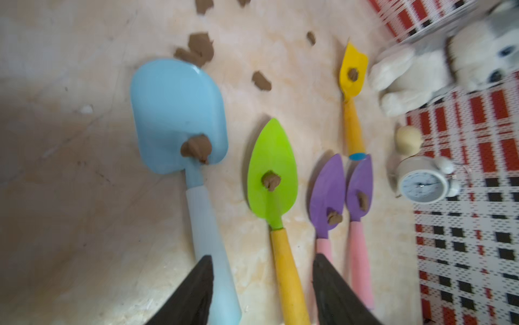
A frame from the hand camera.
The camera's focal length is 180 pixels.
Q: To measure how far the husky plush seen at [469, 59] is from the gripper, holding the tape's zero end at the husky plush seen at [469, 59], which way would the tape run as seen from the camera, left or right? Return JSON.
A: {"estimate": "left"}
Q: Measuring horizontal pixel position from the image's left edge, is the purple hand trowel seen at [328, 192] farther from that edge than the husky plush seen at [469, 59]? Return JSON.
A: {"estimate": "no"}
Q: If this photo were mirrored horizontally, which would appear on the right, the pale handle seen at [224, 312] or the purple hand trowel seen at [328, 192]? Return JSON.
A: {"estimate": "the pale handle"}
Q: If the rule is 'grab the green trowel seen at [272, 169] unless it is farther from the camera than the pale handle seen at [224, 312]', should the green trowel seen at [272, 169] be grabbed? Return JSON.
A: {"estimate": "no"}
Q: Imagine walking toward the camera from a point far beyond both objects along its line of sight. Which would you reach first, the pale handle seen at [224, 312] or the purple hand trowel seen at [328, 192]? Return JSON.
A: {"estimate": "the purple hand trowel"}
